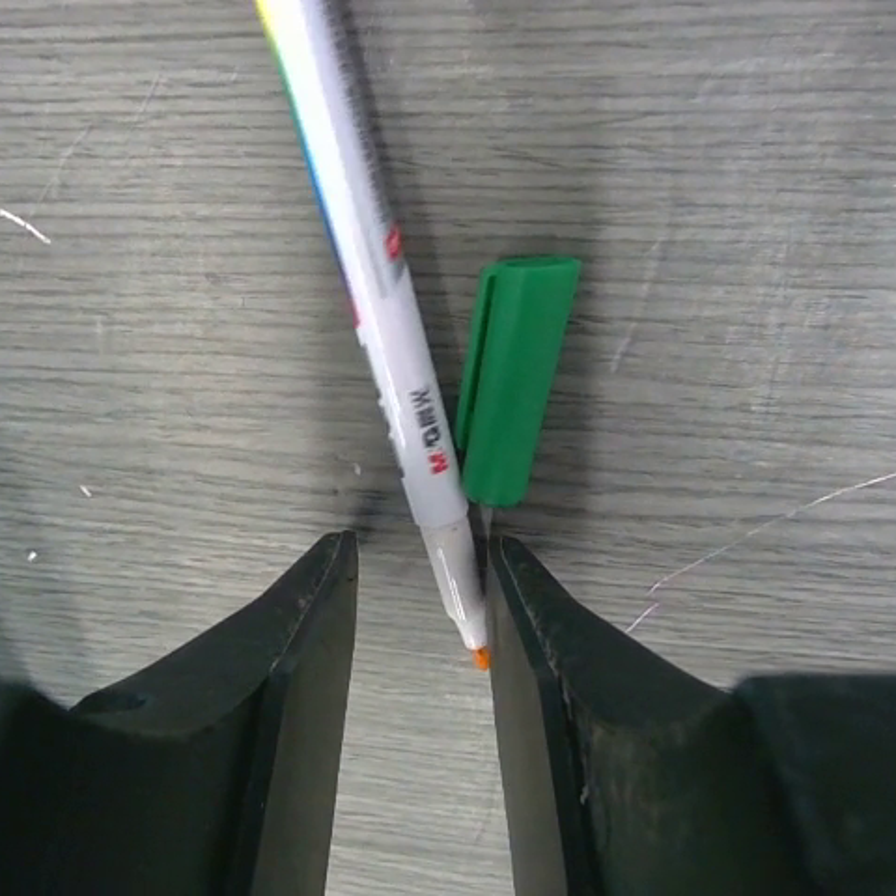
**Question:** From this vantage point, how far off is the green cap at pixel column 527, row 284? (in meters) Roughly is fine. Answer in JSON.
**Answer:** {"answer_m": 0.12}

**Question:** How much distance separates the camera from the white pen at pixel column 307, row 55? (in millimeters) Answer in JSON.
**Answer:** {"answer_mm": 107}

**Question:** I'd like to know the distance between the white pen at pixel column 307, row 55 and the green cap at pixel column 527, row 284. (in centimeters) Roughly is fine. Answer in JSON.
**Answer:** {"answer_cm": 4}

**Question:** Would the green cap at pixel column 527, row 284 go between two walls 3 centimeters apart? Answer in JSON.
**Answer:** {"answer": true}

